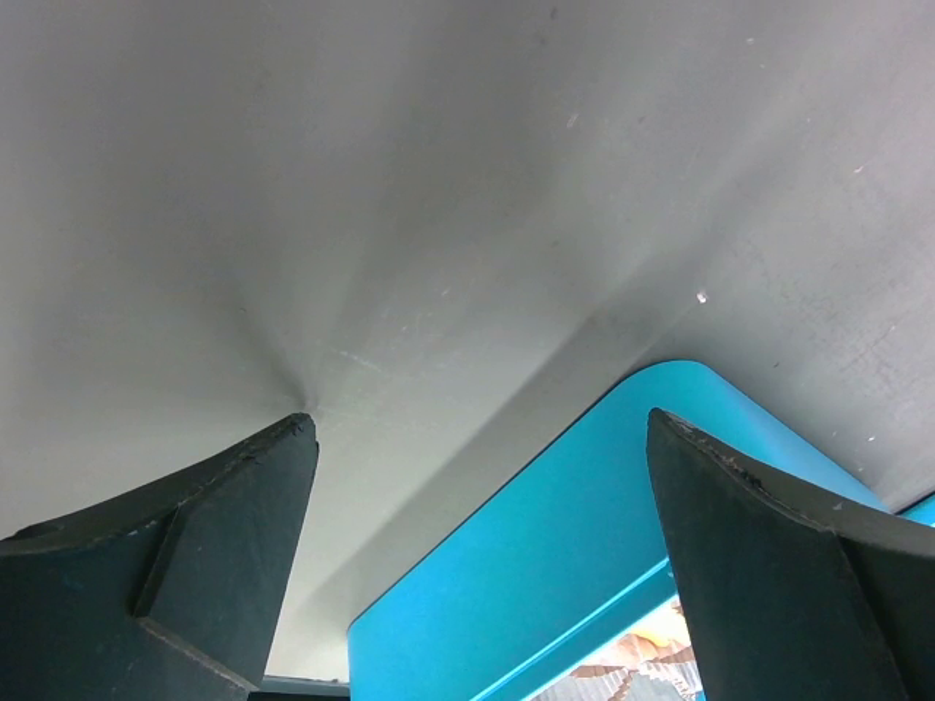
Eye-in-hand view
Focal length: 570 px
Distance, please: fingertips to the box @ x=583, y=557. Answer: About 4.7 cm straight-line.
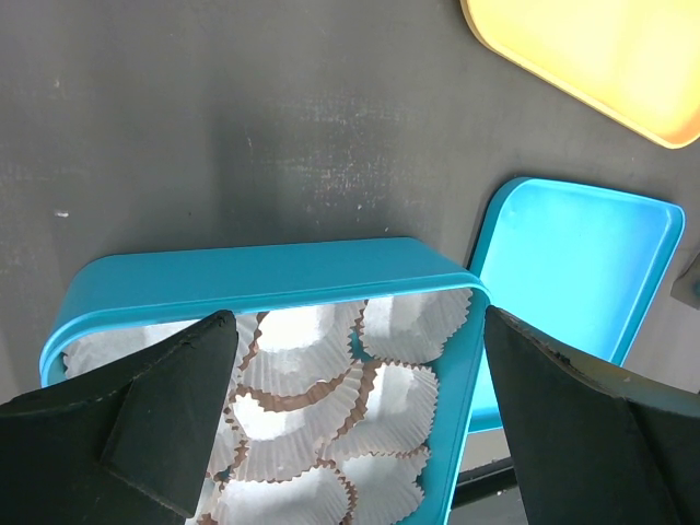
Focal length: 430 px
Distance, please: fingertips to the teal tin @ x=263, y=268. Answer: About 5.2 cm straight-line.
